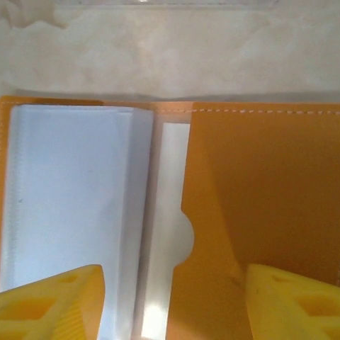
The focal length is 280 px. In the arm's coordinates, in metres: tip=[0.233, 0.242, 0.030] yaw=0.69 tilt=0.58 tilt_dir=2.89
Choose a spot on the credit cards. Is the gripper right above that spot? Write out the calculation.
Credit cards: pixel (168, 213)
Spot straight below the gripper: (186, 267)
Gap right in the picture: about -0.011 m
Gap up in the picture: about 0.020 m
Picture right, in the arm's axes = (cos(yaw), sin(yaw)) = (cos(0.69), sin(0.69)) = (0.771, 0.637)
Picture up, in the arm's axes = (-sin(yaw), cos(yaw)) = (-0.637, 0.771)
Move = gap right * picture right + gap up * picture up = -0.011 * (0.771, 0.637) + 0.020 * (-0.637, 0.771) = (-0.021, 0.008) m
Goal = tip + move = (0.233, 0.242) + (-0.021, 0.008) = (0.212, 0.250) m
Length of the move = sqrt((-0.021)^2 + 0.008^2) = 0.022 m
Lined up (within 0.02 m)? 0.022 >= 0.02, so no
